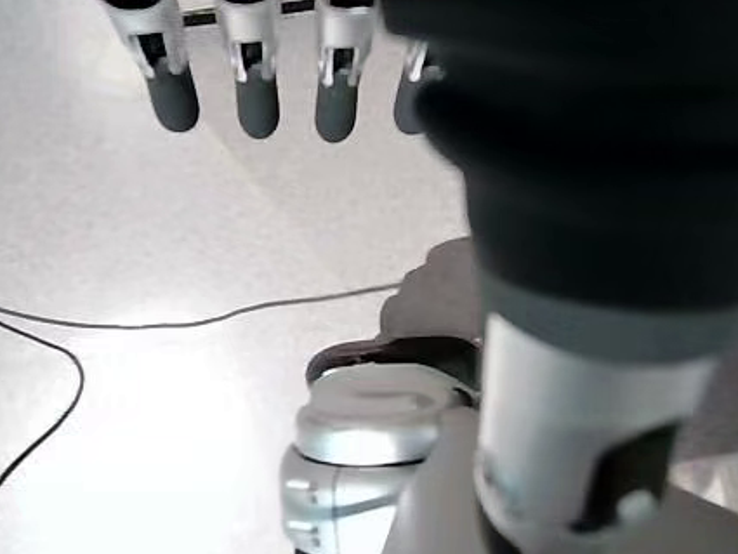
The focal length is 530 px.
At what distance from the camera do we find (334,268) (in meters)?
0.60

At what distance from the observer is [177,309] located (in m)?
0.57

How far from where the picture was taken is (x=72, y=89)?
613mm

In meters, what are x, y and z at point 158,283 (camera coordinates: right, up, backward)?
(-0.237, -0.008, -0.576)

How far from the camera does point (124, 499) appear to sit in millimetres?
528

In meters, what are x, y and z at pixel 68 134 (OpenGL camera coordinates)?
(-0.353, 0.168, -0.602)

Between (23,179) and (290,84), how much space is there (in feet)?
1.09

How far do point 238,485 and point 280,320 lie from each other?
18.3 centimetres

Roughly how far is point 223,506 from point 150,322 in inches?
8.48

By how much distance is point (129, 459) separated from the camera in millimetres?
536

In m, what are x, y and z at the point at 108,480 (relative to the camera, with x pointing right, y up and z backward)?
(-0.279, -0.218, -0.530)

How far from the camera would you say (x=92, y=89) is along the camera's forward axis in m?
0.61

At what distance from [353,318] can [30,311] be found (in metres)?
0.36

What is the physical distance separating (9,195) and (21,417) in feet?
0.84

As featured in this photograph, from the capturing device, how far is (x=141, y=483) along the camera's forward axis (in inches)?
20.98

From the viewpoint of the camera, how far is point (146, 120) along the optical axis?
0.61m

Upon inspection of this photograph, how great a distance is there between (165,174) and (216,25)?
0.628 ft

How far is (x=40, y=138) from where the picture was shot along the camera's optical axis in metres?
0.60
